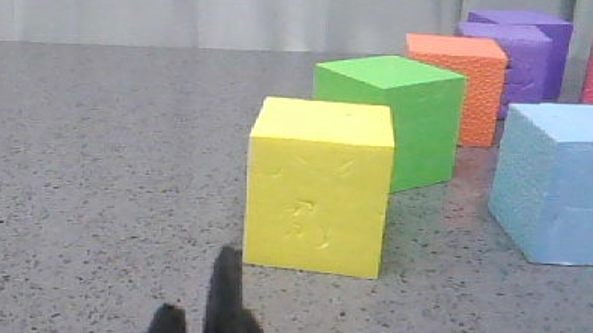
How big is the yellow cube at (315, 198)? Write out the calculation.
Physical size: about 7.9 cm
Edge pixels: (307, 269), (327, 103)
Size in pixels = sqrt((327 - 307)^2 + (269 - 103)^2) = 167 px
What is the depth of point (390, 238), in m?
0.358
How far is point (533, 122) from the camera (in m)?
0.341
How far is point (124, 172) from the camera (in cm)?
43.0
